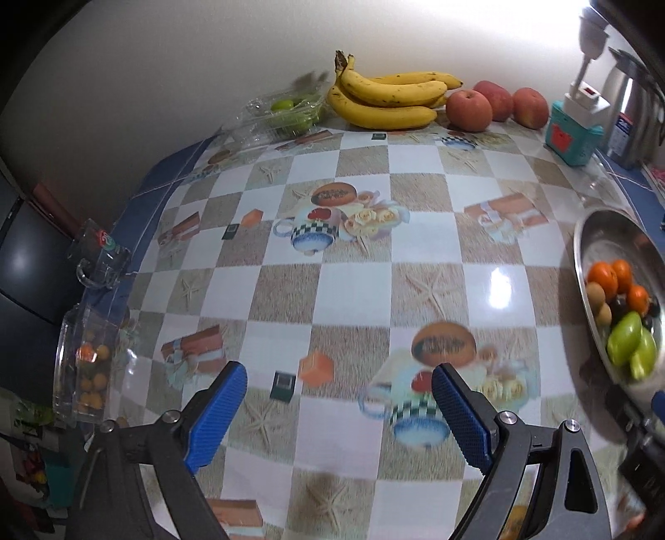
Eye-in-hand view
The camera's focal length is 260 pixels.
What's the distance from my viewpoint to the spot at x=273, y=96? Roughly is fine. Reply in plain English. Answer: I'd estimate 15 inches.
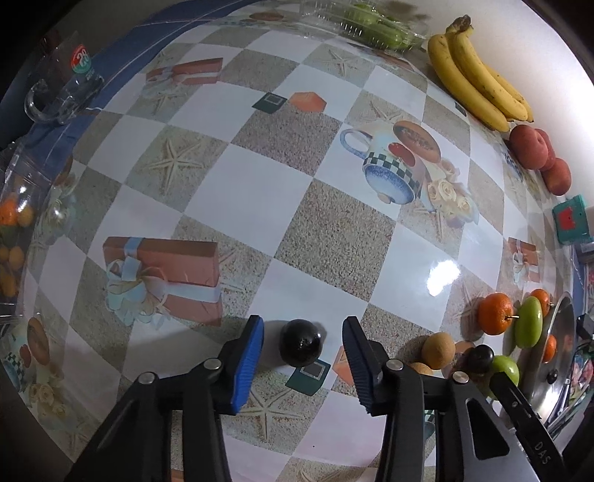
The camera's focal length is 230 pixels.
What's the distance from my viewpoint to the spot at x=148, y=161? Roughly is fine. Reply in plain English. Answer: I'd estimate 5 inches.
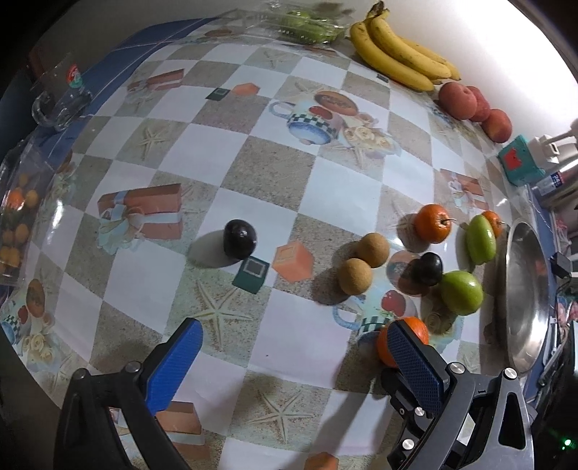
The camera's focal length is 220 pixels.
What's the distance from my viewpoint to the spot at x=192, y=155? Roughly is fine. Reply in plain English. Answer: I'd estimate 7 inches.
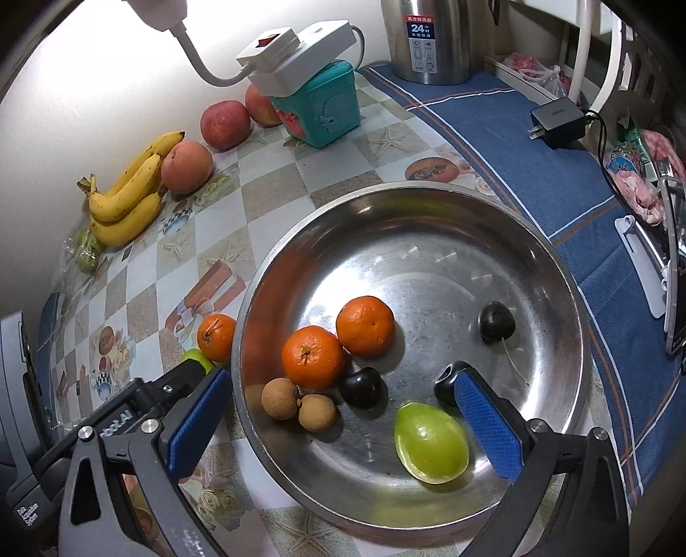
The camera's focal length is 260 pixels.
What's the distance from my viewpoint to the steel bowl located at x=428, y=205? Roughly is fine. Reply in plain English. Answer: I'd estimate 7 inches.
